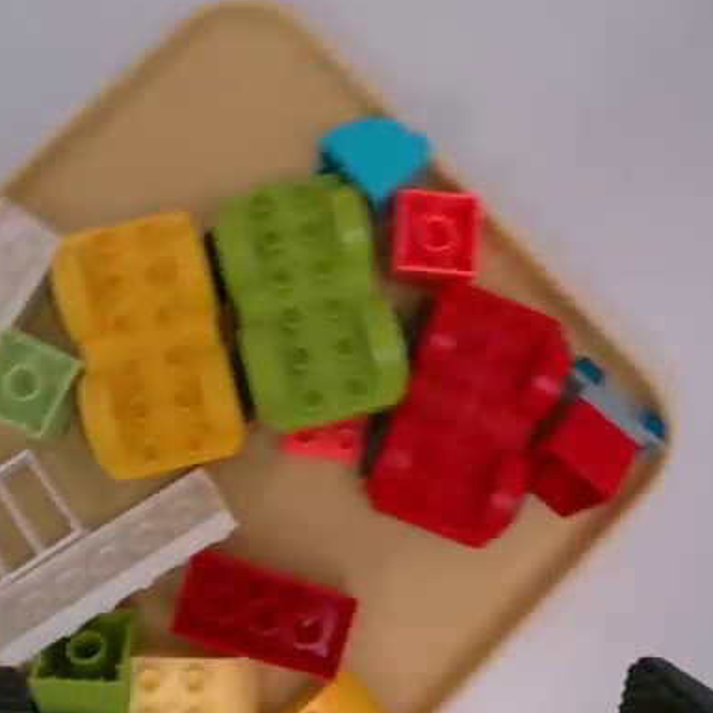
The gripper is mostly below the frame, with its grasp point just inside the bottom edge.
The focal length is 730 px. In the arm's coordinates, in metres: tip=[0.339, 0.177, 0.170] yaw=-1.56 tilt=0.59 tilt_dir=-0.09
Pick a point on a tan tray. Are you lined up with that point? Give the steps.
Tan tray: pixel (205, 110)
Spot straight below the gripper: (296, 594)
Error right in the image ~ -0.037 m
Error up in the image ~ 0.198 m
Image right, in the arm's axes = (cos(yaw), sin(yaw)) = (cos(-1.56), sin(-1.56)) = (0.011, -1.000)
Image up, in the arm's axes = (-sin(yaw), cos(yaw)) = (1.000, 0.011)
Move = error right * image right + error up * image up = -0.037 * (0.011, -1.000) + 0.198 * (1.000, 0.011) = (0.198, 0.039) m
New position = tip + move = (0.339, 0.177) + (0.198, 0.039) = (0.537, 0.216) m
Length of the move = sqrt(0.198**2 + 0.039**2) = 0.202 m
Lined up (within 0.02 m)? 0.202 >= 0.02, so no
